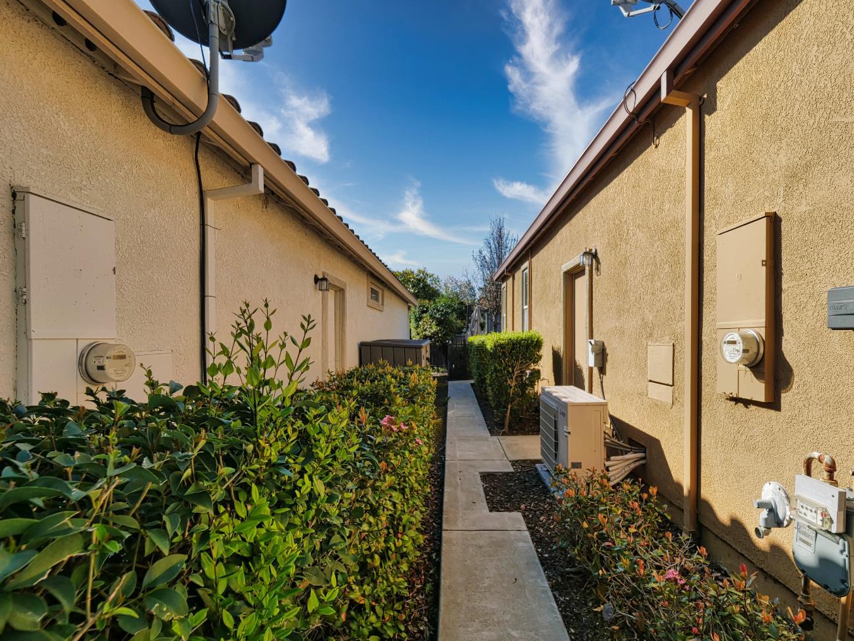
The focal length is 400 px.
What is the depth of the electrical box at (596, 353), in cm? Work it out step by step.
Endpoints: (596, 339), (596, 368)
True span ≈ 31.0 cm
Span in the image = 368 - 339 = 29 px
Depth = focal length · true span / span in the image = 400 · 31.0 / 29 = 427.6 cm
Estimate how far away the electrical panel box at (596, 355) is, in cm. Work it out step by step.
Endpoints: (596, 339), (596, 368)
True span ≈ 31.0 cm
Span in the image = 368 - 339 = 29 px
Depth = focal length · true span / span in the image = 400 · 31.0 / 29 = 427.6 cm
